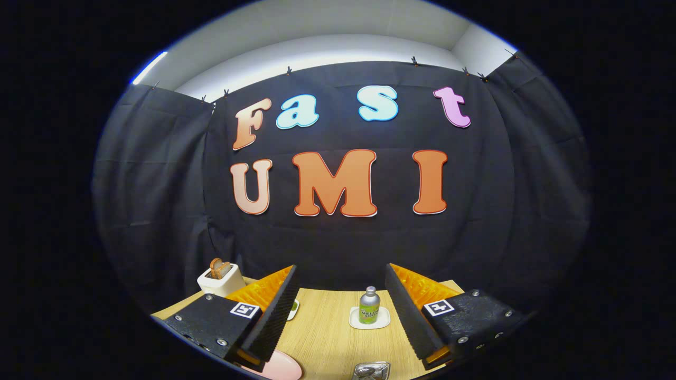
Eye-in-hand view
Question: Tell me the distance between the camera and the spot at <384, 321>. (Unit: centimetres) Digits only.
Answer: 39.3

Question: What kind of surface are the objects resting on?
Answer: A light wooden table

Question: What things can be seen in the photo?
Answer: Colourful letters, black curtain, grey and green bottle, white dish, toaster-like white box, pink object, gripper jaws, table

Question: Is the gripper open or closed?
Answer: Open

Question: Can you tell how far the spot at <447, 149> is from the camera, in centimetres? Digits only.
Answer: 62.0

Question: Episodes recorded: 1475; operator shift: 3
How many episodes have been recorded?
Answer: 1475 episodes have been recorded.

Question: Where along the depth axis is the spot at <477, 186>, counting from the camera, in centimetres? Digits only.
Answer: 60.1

